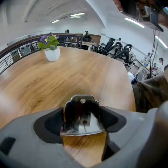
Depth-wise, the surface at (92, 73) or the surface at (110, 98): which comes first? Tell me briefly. Closer: the surface at (110, 98)
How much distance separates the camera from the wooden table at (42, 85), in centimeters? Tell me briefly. The camera is 13.3cm from the wooden table at (42, 85).
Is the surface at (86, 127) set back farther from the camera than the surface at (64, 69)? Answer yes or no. No.
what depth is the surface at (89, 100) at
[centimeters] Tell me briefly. About 8.4cm.
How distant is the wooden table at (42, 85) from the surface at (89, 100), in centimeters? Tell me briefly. 15.6cm
